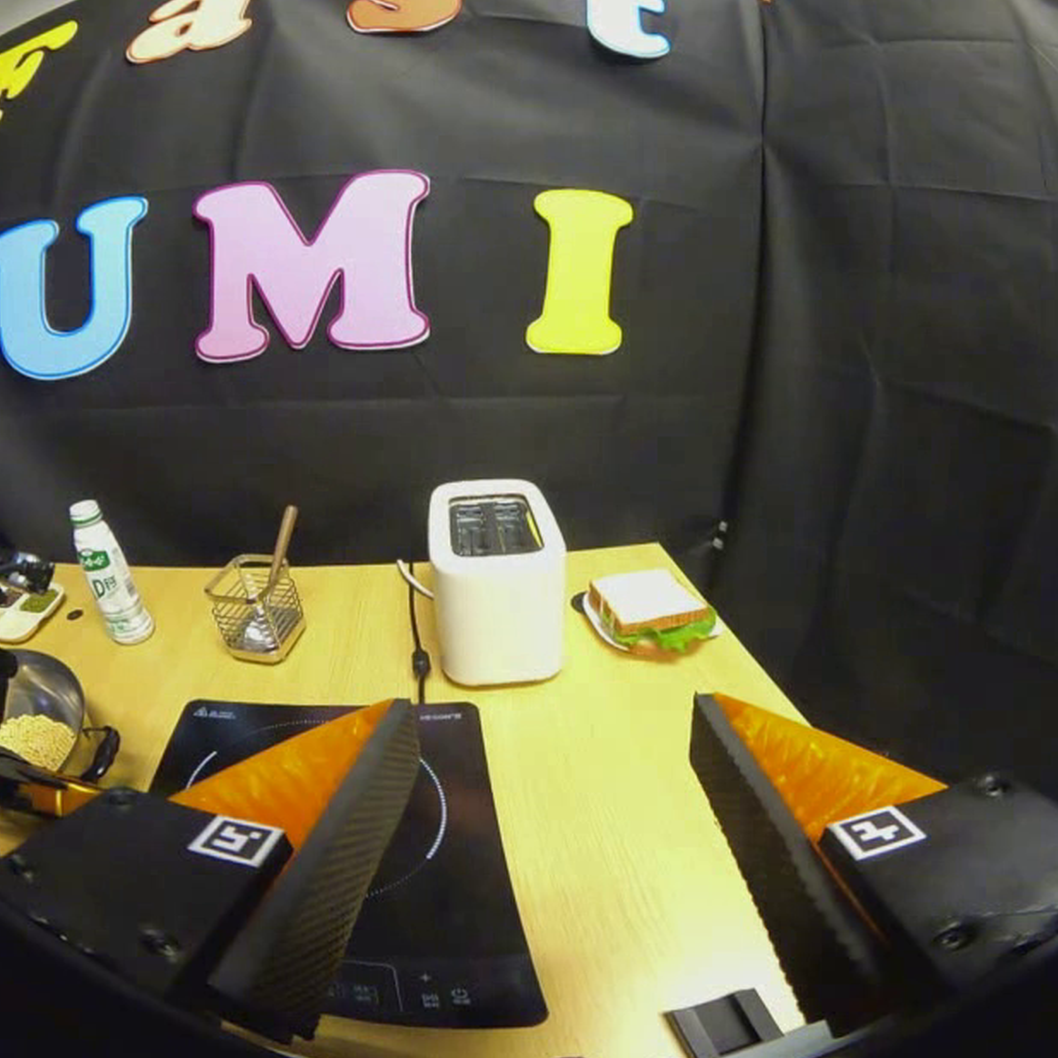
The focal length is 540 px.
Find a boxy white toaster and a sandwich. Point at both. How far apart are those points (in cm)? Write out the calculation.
Boxy white toaster: at (490, 521), depth ≈ 58.1 cm
Sandwich: at (651, 615), depth ≈ 56.3 cm
Offset across the image ≈ 20.9 cm
Depth offset = 58.1 − 56.3 = 1.8 cm
Straight-line distance = √(offset across the image² + depth offset²) = √(20.9² + 1.8²) = 21.0 cm
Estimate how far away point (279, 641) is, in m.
0.54
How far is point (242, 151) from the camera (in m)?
0.63
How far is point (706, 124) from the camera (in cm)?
84.1
